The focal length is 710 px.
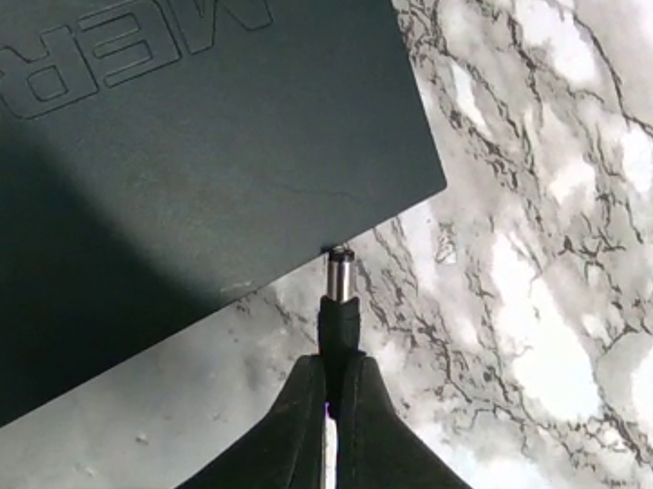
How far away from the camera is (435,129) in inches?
6.92

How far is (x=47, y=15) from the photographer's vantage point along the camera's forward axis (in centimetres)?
11.2

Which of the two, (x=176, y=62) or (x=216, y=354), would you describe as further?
(x=216, y=354)

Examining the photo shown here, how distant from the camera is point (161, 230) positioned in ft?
0.411

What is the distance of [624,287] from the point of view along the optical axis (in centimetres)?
21.6

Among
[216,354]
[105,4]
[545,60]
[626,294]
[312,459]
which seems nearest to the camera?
[312,459]

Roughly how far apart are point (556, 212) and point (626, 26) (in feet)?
0.182

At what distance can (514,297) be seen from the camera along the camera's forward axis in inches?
7.77

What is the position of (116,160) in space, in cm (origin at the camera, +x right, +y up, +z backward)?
(-3.4, 1.4, -12.0)

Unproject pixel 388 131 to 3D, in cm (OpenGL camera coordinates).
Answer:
(1.2, 2.2, -14.1)

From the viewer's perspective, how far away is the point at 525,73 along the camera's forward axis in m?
0.184

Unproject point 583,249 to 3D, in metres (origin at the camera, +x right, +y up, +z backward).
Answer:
(0.076, -0.001, -0.205)

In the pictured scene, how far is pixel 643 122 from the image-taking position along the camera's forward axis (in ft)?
0.674

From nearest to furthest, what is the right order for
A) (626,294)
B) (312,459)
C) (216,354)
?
(312,459), (216,354), (626,294)

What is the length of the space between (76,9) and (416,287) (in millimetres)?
104

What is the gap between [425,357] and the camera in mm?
188

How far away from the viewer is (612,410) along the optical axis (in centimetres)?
22.5

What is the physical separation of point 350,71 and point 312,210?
0.089 feet

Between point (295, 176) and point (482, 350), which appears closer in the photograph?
point (295, 176)

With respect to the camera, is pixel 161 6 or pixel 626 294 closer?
pixel 161 6

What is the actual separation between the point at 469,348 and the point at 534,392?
0.031 m

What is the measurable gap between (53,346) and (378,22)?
0.082 meters

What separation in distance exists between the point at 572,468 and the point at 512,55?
131mm
